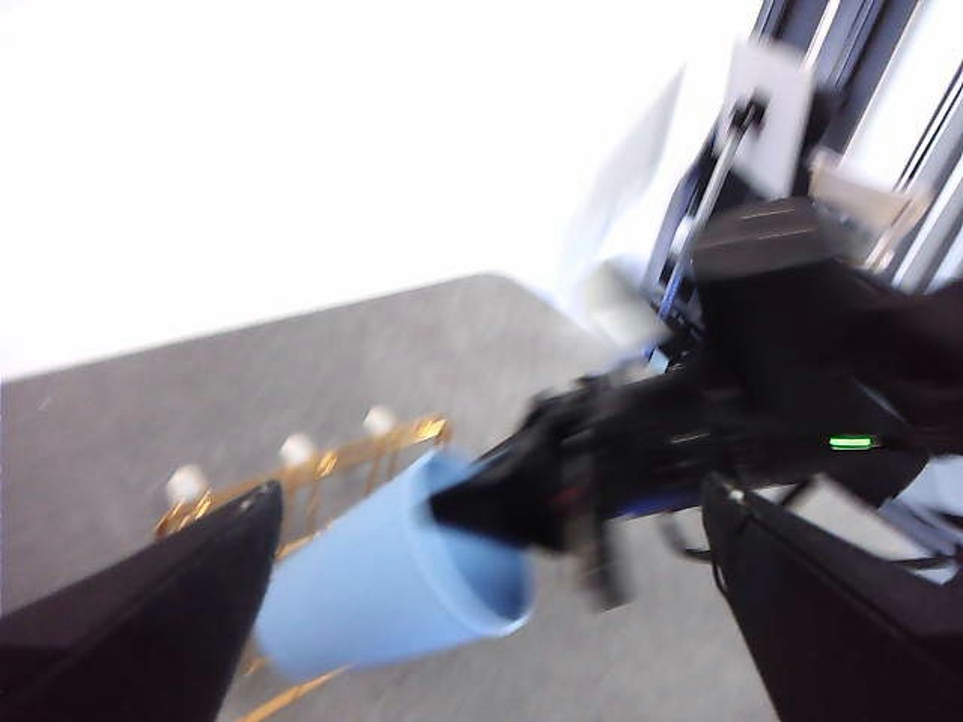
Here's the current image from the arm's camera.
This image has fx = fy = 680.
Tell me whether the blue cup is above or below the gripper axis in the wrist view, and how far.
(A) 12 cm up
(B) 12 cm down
(B)
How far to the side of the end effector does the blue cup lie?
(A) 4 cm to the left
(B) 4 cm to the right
(A)
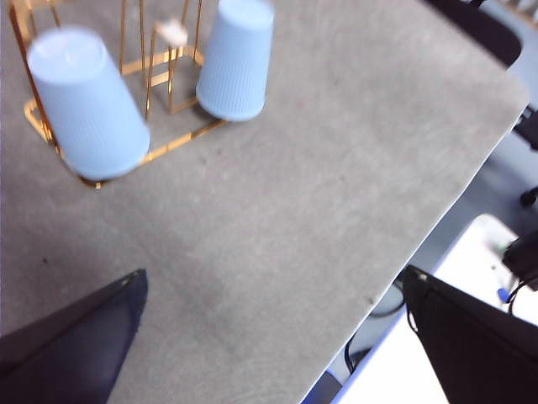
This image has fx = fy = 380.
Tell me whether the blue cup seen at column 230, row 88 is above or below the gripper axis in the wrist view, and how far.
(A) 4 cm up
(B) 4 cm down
(A)
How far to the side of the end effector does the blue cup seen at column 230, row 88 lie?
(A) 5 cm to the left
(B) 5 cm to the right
(A)
